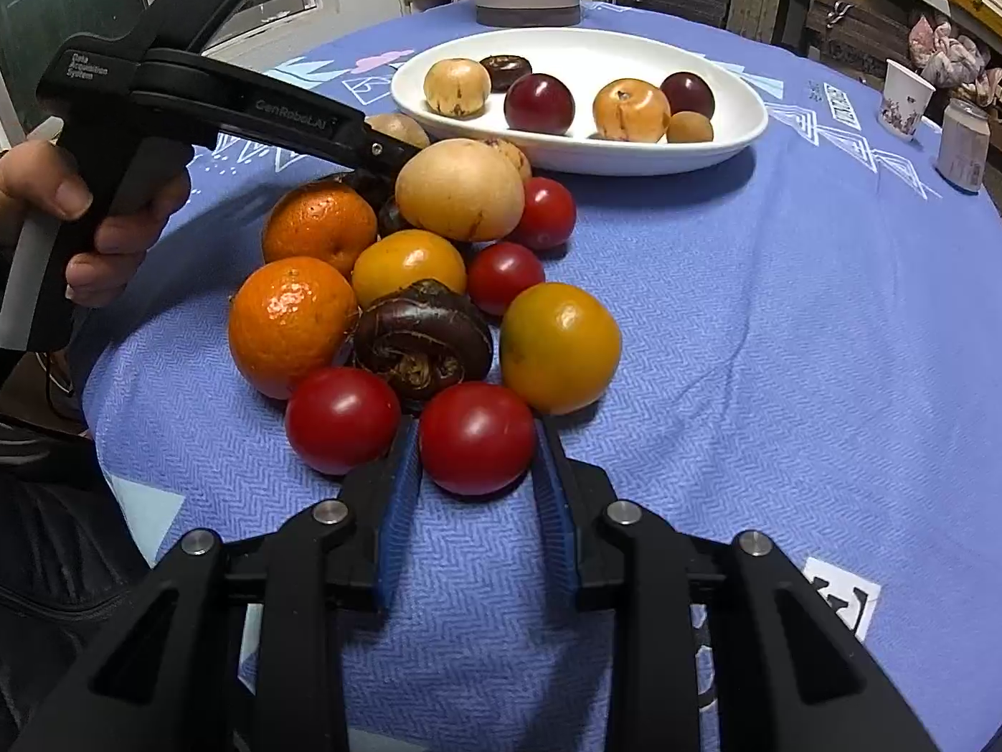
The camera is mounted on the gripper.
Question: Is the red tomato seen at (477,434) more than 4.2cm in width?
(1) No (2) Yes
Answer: 1

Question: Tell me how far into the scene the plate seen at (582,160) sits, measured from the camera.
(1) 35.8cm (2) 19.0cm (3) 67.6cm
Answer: 2

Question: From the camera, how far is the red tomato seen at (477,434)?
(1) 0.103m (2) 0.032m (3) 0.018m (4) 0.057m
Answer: 1

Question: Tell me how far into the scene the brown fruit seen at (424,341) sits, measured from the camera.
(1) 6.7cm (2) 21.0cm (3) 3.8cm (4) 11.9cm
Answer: 4

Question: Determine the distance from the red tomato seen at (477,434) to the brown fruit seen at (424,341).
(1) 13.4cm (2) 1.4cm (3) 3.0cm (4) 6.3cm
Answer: 3

